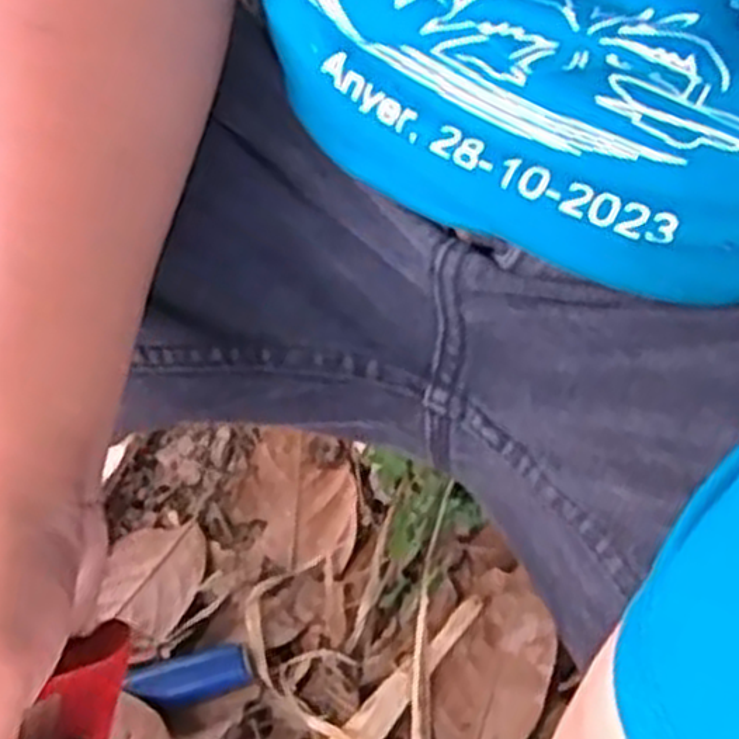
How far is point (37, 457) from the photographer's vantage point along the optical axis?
33.3 cm

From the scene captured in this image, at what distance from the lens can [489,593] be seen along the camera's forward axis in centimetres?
61.9

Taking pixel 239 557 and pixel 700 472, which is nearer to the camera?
pixel 700 472

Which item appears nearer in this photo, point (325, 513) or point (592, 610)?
point (592, 610)

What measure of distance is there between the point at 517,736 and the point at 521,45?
1.315 feet

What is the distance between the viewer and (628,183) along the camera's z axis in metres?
0.29

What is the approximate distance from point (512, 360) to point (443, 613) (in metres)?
0.27

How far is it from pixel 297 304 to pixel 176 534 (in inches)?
11.05

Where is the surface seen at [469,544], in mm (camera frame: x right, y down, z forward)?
(59, 103, 636)

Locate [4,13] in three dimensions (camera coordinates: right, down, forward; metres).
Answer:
(-0.115, -0.113, 0.340)

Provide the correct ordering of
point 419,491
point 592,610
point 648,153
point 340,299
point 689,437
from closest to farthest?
point 648,153
point 689,437
point 592,610
point 340,299
point 419,491

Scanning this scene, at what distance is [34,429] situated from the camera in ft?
1.10

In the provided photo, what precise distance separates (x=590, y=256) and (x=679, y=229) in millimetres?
32

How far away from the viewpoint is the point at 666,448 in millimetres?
320

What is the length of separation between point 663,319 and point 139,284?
176 millimetres

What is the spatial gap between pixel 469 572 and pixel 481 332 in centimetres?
28.8

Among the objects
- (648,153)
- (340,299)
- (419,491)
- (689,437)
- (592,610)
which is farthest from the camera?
(419,491)

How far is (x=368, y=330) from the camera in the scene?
39.9 cm

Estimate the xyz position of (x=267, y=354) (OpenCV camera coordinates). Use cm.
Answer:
(-3.9, -0.6, 40.8)

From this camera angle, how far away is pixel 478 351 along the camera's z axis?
0.38 metres

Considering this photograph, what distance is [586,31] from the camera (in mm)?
254

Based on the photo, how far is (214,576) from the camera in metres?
0.63
